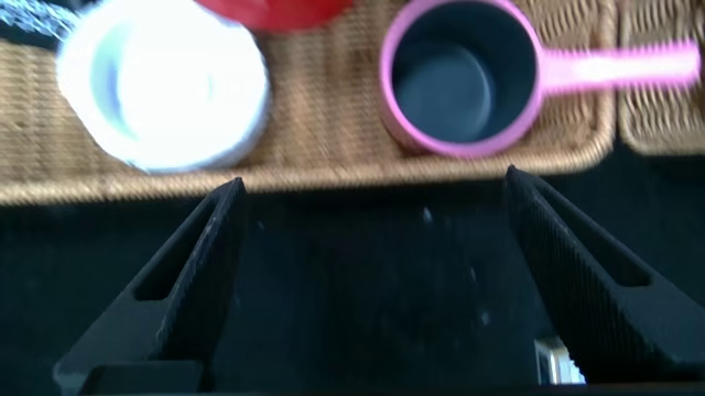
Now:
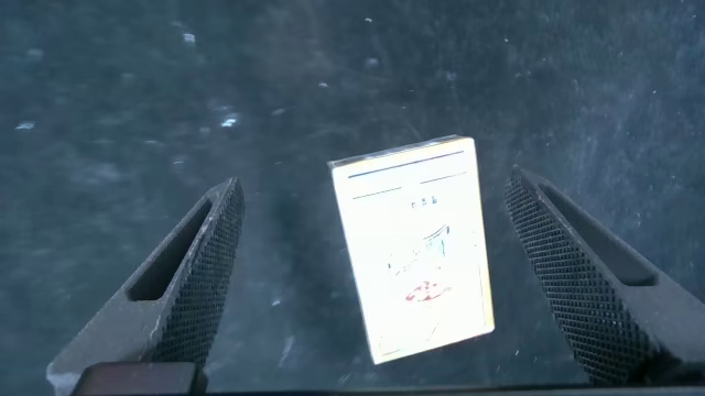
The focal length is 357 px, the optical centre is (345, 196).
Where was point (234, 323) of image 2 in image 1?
out of view
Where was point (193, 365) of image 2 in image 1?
on the gripper
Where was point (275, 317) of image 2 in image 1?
out of view
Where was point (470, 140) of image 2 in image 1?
hidden
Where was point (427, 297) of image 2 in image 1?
out of view
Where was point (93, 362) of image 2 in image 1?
on the gripper
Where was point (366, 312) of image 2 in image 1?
out of view
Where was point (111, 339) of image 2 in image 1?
on the gripper
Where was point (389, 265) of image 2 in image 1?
out of view
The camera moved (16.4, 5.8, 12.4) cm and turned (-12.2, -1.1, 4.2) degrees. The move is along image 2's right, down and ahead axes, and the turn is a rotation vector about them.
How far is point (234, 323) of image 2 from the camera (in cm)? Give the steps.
Same point in image 1: out of view, so can't triangulate
Depth by eye: about 16.9 cm
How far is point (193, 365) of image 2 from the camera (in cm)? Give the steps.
Same point in image 1: it moves with the camera, so can't triangulate
Depth by eye: about 6.1 cm
